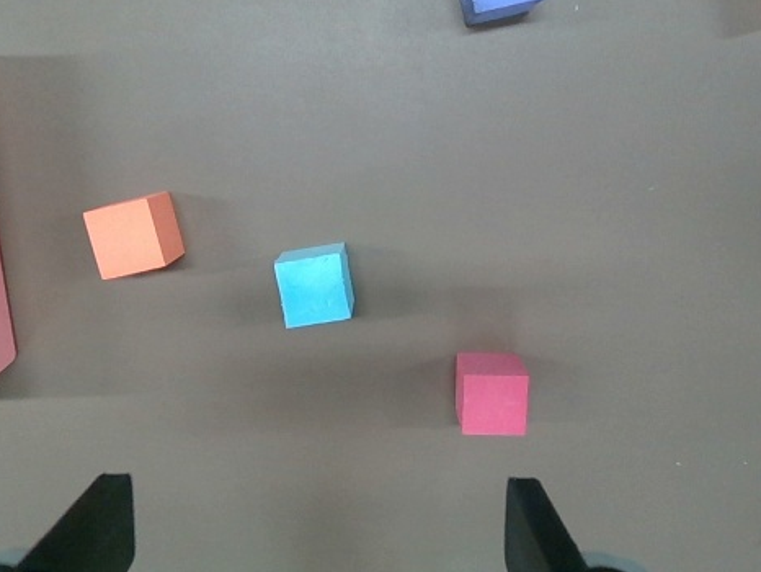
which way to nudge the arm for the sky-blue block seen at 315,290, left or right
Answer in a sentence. Compared with the jaws, the sky-blue block seen at 315,290 is off to the left.
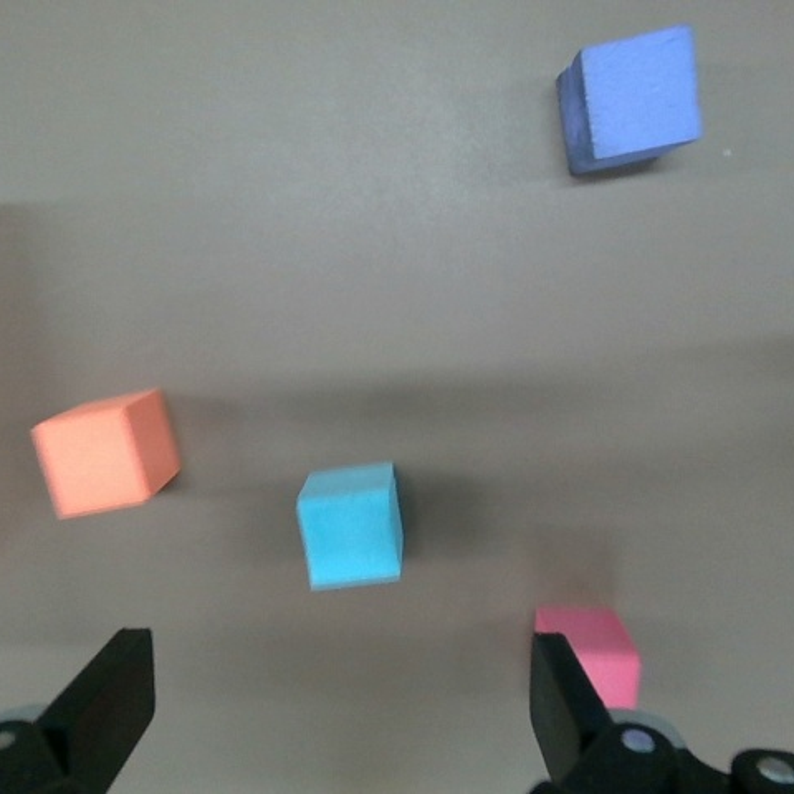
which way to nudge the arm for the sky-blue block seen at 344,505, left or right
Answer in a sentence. Compared with the jaws, the sky-blue block seen at 344,505 is off to the left.
